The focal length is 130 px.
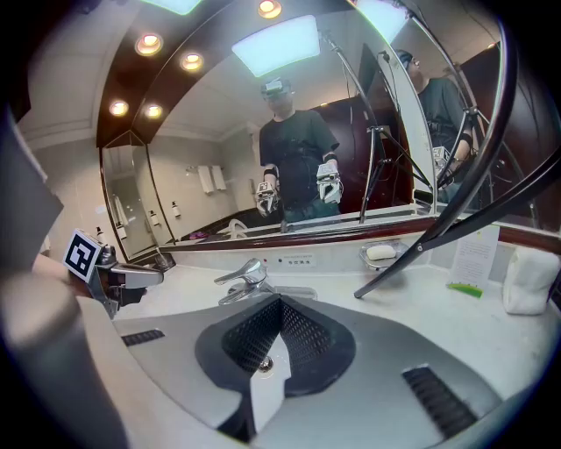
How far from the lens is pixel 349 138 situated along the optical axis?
112.5 cm

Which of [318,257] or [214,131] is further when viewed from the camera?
[214,131]

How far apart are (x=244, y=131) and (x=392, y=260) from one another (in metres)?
2.20

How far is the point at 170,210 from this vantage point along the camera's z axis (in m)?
1.16

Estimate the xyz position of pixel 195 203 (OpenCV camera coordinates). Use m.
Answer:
(-1.048, -0.280, 1.438)

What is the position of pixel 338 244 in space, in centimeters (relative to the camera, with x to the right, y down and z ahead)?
(13.7, 4.2, 30.5)

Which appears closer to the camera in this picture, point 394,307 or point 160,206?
point 394,307

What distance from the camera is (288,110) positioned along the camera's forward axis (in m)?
0.69

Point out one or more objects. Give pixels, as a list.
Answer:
- faucet (241,279)

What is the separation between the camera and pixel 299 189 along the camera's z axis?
85.1 cm

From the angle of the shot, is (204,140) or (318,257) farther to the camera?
(204,140)

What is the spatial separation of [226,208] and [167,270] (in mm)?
1318

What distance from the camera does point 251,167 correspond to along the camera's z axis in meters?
1.80

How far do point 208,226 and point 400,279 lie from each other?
1.82m

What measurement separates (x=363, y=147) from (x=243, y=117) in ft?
5.23

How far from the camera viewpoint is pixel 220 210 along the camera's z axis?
1.77m

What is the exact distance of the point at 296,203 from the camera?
892 millimetres

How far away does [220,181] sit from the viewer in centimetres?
172.0
